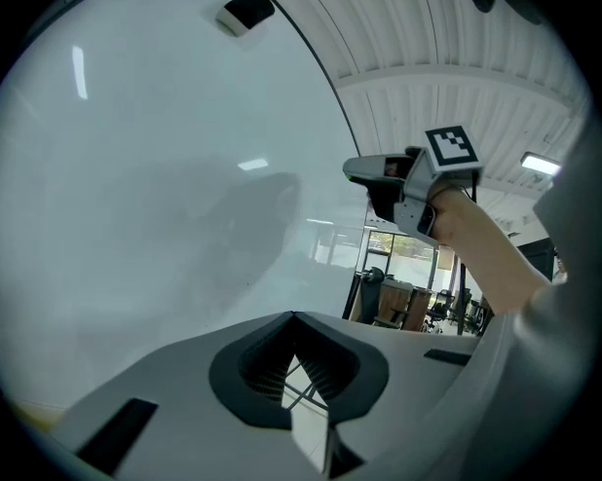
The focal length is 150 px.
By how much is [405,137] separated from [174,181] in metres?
2.50

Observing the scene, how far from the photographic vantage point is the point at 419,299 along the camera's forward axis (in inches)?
64.75

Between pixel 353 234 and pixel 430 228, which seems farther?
pixel 353 234

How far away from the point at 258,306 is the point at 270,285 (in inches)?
1.60

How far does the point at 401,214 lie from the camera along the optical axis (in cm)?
16.1

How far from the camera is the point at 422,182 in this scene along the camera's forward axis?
5.07 inches

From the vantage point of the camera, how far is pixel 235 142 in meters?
0.15

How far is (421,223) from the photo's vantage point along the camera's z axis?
0.15 meters

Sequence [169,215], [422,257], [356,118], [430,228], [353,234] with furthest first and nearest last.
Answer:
[422,257]
[356,118]
[353,234]
[430,228]
[169,215]

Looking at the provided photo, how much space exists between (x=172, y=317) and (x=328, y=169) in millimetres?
427

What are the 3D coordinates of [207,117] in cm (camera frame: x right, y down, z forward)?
(-9.8, -13.1, 11.1)

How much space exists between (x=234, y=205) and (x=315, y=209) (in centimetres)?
20.8

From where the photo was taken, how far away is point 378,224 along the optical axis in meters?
5.03

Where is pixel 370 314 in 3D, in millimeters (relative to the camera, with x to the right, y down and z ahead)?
(774, 831, 1461)

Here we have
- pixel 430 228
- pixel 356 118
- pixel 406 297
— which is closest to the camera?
pixel 430 228

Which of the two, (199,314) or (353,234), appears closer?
(199,314)

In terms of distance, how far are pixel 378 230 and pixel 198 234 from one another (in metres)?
5.69

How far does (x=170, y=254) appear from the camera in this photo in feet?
0.38

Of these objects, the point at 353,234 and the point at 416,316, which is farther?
the point at 416,316

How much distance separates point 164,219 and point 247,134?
0.461ft

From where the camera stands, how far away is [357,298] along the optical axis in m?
2.09

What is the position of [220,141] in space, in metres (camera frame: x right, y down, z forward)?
(-0.089, -0.110, 0.132)

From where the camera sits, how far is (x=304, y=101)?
0.23 m
